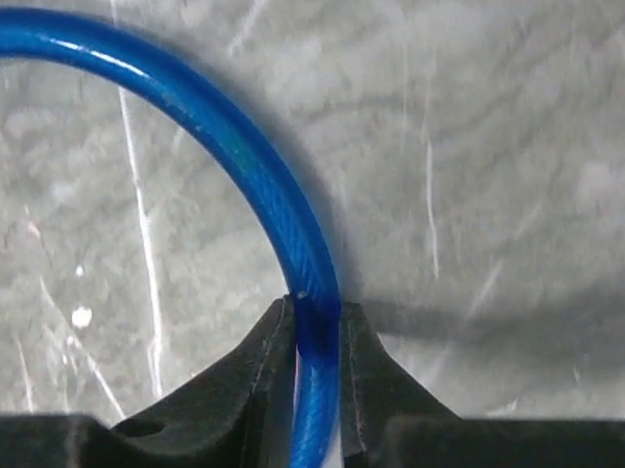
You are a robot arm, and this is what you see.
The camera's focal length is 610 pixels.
**Depth reading at pixel 130,298?**
17.4 centimetres.

**Figure out whether pixel 421,406 or pixel 304,393 is nearer the camera.**
Pixel 421,406, by the look of it.

**For my depth test, please say which of pixel 546,123 and pixel 19,368 is the farther object.**
Pixel 19,368, I'd say.

**What's the depth of pixel 294,128 in this frame?**
That's 14.1 centimetres.

